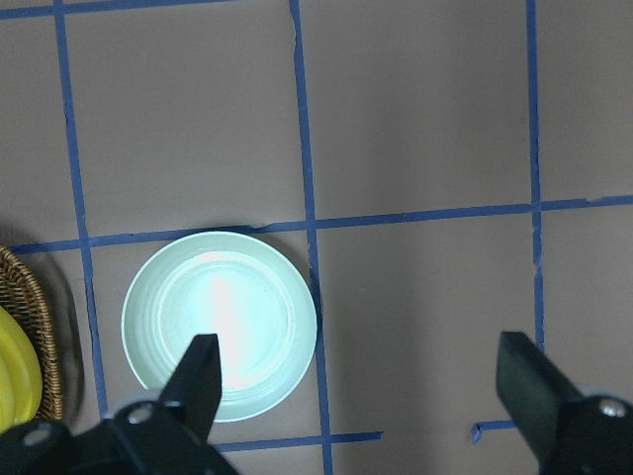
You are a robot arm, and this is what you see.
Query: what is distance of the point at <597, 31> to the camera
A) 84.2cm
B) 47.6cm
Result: B) 47.6cm
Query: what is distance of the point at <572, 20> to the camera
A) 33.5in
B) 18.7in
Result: B) 18.7in
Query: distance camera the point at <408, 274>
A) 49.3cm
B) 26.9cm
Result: A) 49.3cm
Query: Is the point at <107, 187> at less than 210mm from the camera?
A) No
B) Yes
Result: A) No
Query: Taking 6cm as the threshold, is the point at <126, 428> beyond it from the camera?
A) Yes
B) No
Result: A) Yes
